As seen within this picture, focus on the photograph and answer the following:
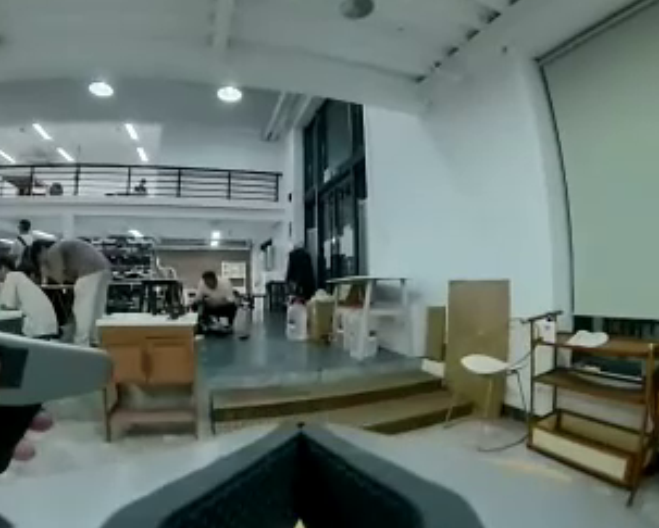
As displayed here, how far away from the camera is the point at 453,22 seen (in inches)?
83.38

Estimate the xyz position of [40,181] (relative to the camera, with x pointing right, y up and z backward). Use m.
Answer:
(-4.607, 1.328, -4.014)

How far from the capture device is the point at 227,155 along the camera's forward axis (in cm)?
488.7

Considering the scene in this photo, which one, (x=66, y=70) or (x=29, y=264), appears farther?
(x=29, y=264)

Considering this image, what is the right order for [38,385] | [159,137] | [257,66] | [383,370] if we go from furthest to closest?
[159,137]
[383,370]
[257,66]
[38,385]

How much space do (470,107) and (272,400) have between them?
9.116ft

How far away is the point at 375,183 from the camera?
4.00 m

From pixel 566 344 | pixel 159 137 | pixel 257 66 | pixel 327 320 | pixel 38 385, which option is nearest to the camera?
pixel 38 385

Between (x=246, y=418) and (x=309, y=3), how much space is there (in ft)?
9.49

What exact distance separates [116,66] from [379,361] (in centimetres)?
332.7

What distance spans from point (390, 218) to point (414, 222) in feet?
1.50

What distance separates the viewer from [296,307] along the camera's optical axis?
13.330 feet

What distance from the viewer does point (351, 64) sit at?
8.772ft

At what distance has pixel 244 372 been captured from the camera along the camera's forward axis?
8.264 feet

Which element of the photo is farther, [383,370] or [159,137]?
[159,137]

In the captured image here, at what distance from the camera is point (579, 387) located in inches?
58.25

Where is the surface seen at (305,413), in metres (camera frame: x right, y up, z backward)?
(-0.155, -1.040, -2.147)

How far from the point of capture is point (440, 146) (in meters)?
2.90

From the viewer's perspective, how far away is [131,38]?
1.97 m

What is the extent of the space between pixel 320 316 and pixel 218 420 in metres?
2.05

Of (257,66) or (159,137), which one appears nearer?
(257,66)

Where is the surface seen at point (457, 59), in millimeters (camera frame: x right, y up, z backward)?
(1121, 1731, -2451)

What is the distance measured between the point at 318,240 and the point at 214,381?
3.38 metres
